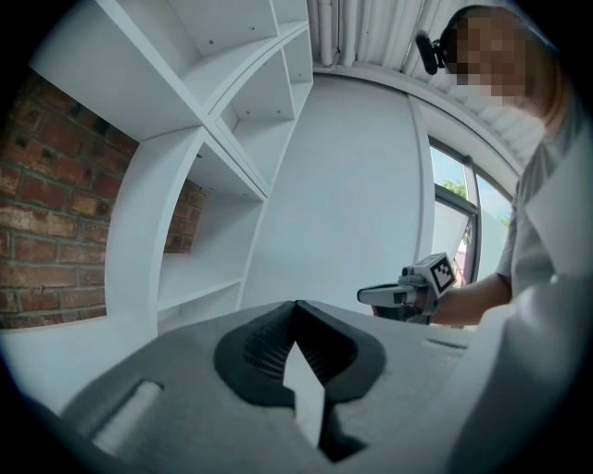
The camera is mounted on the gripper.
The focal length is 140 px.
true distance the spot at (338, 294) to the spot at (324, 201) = 19.3in.
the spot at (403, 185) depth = 26.8in.
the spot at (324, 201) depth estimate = 28.4in.
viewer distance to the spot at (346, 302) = 25.5in.
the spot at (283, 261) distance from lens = 28.0in.
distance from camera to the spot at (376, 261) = 25.8in.
